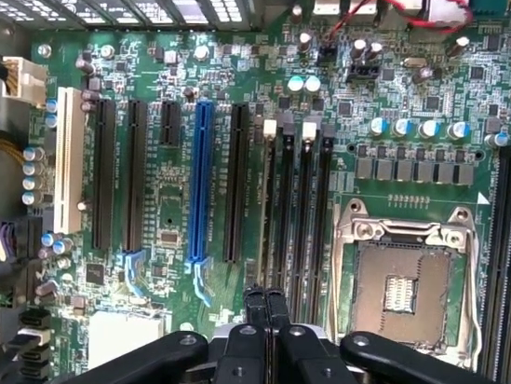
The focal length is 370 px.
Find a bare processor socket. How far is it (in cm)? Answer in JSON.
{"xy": [401, 287], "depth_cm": 20.3}
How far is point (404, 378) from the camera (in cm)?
8.9
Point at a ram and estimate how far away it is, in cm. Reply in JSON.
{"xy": [269, 203], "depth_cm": 21.0}
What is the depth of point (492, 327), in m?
0.195
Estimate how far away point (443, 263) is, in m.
0.198
